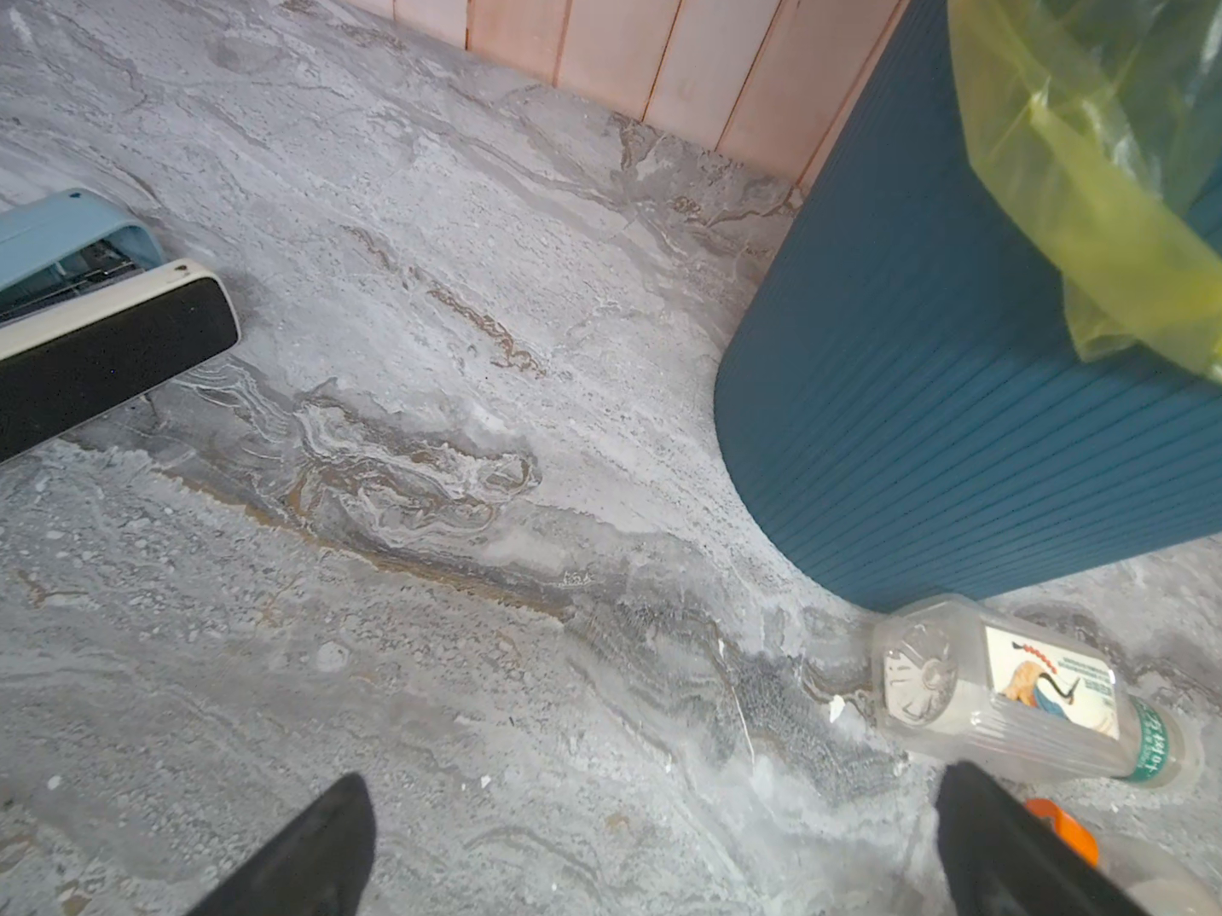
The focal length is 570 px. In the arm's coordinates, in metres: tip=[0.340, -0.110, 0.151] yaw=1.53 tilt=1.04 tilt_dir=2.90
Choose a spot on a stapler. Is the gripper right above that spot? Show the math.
Stapler: at (20, 323)
Where the gripper would land: (522, 827)
Error right in the picture ≈ -0.185 m
Error up in the picture ≈ 0.134 m
Picture right, in the arm's axes = (cos(yaw), sin(yaw)) = (cos(1.53), sin(1.53)) = (0.041, 0.999)
Picture up, in the arm's axes = (-sin(yaw), cos(yaw)) = (-0.999, 0.041)
Move = error right × picture right + error up × picture up = -0.185 × (0.041, 0.999) + 0.134 × (-0.999, 0.041) = (-0.141, -0.179) m
New position = tip + move = (0.340, -0.110) + (-0.141, -0.179) = (0.199, -0.289) m
Distance to move = √((-0.141)² + (-0.179)²) = 0.228 m
Lined up (within 0.02 m)? 0.228 ≥ 0.02, so no
